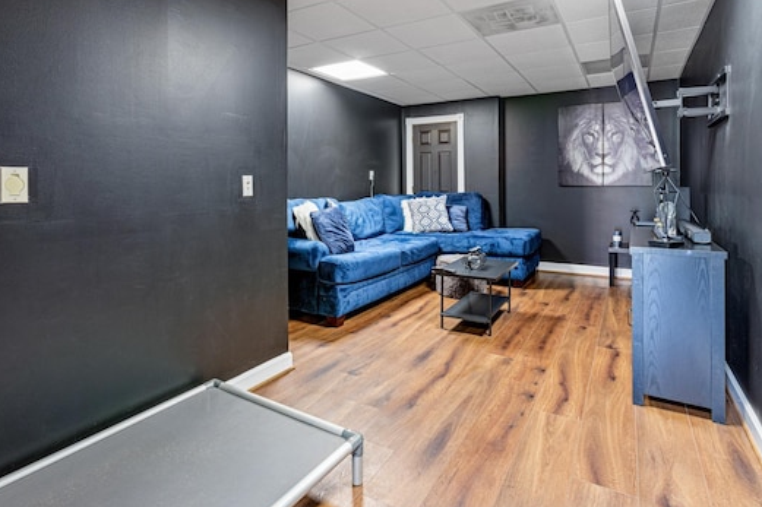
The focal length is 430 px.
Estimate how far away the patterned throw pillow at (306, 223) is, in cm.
397.1
